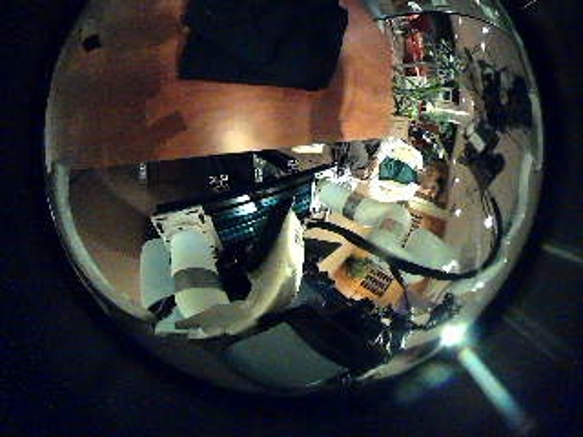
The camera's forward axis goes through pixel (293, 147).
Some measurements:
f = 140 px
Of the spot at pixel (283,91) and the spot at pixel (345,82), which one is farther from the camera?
The spot at pixel (345,82).
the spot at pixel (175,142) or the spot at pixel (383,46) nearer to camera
The spot at pixel (175,142).
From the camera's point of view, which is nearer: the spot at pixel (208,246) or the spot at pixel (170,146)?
The spot at pixel (170,146).
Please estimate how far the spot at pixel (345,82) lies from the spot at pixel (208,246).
57.2cm.
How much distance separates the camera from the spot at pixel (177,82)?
15.6cm.
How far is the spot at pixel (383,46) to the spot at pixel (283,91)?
73.5cm.
